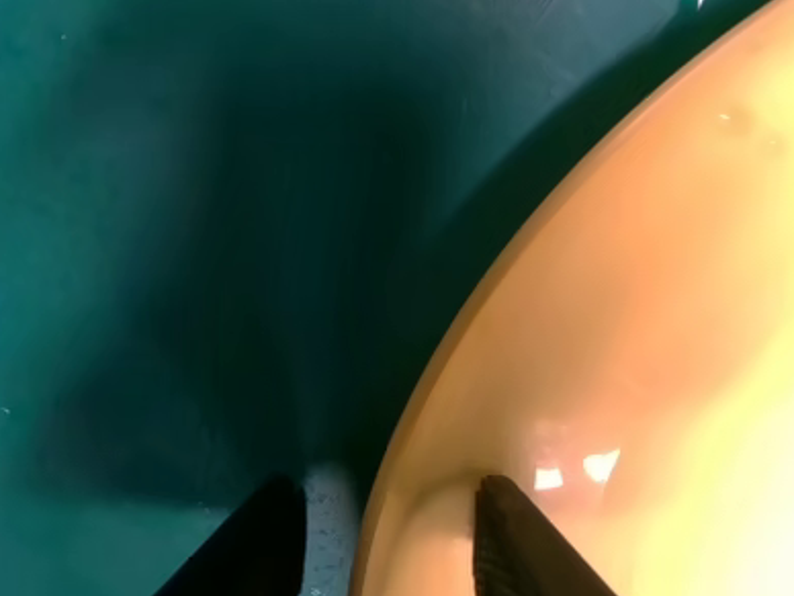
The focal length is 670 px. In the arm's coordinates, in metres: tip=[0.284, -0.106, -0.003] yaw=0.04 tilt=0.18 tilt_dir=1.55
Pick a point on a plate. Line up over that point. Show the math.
Plate: at (758, 310)
Where the gripper would land: (384, 505)
Gap right in the image ≈ 0.051 m
Gap up in the image ≈ 0.029 m
Image right, in the arm's axes = (cos(yaw), sin(yaw)) = (cos(0.04), sin(0.04)) = (0.999, 0.040)
Image up, in the arm's axes = (-sin(yaw), cos(yaw)) = (-0.040, 0.999)
Move = gap right · image right + gap up · image up = 0.051 · (0.999, 0.040) + 0.029 · (-0.040, 0.999) = (0.050, 0.031) m
Target = tip + move = (0.284, -0.106) + (0.050, 0.031) = (0.334, -0.075) m
Distance to move = √(0.050² + 0.031²) = 0.059 m
Already lined up (within 0.02 m)? 0.059 ≥ 0.02, so no
